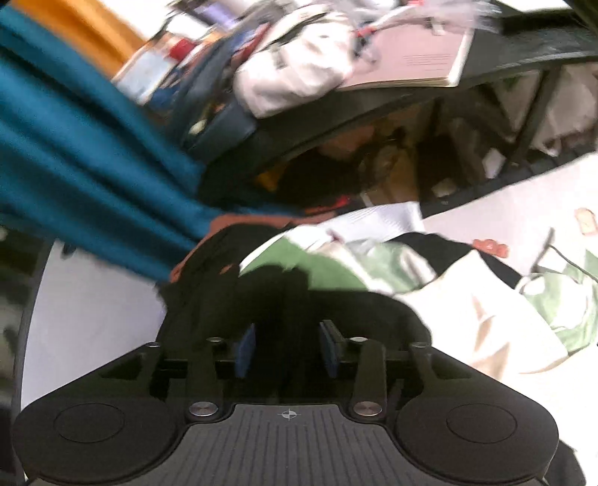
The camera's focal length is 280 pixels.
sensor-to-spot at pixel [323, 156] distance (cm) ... 73.8
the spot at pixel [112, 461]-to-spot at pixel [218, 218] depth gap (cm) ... 48.9
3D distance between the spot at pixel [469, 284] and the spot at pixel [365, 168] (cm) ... 50.2
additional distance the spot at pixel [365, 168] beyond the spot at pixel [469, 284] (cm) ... 43.2
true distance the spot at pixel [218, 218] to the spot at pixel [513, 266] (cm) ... 50.3
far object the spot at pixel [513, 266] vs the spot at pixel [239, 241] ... spot at pixel [239, 241]
